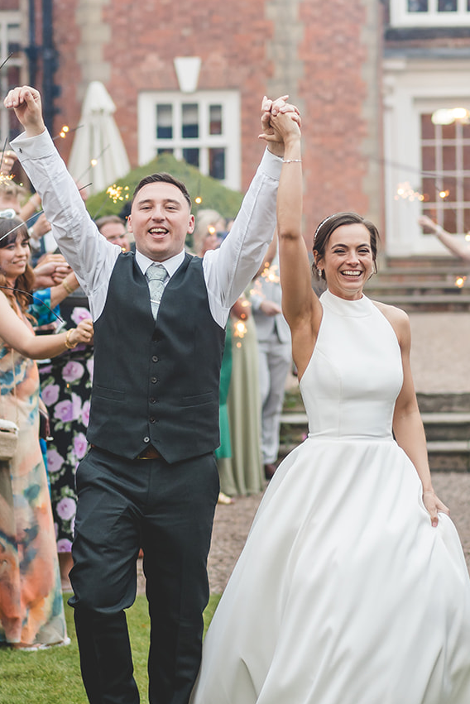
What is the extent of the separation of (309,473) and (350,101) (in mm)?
12433

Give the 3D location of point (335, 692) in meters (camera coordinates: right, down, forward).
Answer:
(0.30, 1.00, 4.02)

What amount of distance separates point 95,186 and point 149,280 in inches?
408

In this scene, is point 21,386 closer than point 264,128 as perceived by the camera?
No

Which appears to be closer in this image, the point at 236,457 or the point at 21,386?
the point at 21,386

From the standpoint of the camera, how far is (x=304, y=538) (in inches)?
166

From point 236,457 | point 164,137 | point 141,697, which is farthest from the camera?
point 164,137

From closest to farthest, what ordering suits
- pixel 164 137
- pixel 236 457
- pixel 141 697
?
pixel 141 697 → pixel 236 457 → pixel 164 137

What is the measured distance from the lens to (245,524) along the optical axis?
871 centimetres

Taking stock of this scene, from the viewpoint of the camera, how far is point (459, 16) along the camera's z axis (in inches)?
701

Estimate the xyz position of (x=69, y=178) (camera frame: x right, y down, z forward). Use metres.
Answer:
(-0.54, -0.57, 4.37)

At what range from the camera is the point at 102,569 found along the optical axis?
421 cm

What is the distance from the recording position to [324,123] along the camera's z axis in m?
16.1

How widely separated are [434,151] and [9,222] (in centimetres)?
1283

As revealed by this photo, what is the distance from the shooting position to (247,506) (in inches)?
370

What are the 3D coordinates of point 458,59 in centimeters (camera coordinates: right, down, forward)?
(298, -389, 1760)

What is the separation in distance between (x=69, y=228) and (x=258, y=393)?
18.8 feet

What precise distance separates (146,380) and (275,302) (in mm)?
6204

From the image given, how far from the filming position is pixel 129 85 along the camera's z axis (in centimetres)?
1615

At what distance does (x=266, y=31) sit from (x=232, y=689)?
1268cm

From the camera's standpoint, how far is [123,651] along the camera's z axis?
14.2 feet

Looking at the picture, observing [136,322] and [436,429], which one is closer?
[136,322]

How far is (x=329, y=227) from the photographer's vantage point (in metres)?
4.52
